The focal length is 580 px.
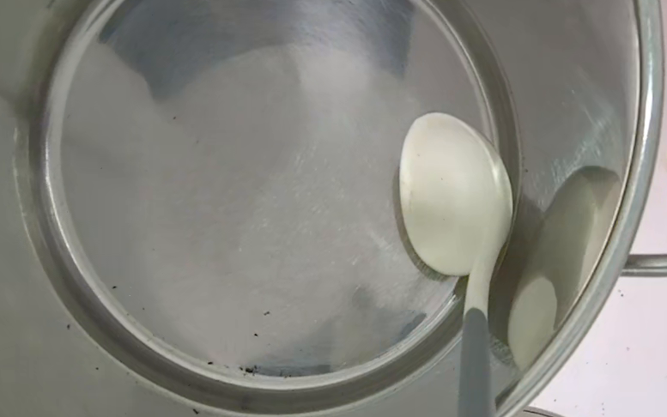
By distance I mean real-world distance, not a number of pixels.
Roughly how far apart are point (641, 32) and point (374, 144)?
0.18 meters

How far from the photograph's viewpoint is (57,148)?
0.34m

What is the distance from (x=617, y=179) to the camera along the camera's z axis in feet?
0.59

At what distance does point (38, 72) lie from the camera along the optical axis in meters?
0.34

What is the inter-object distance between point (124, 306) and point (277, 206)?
92mm

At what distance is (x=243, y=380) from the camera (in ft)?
1.07

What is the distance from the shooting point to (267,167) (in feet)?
1.13

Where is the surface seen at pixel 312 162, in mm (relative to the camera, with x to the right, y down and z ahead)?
(-8, -23, 345)

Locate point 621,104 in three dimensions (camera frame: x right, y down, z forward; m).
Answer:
(0.100, -0.035, 0.190)

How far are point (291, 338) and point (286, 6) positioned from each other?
0.566 ft

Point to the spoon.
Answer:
[458, 193]

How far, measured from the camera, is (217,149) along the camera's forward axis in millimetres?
348

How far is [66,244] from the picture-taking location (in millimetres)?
337

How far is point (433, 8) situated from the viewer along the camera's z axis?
13.63 inches

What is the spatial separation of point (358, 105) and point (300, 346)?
0.13 metres
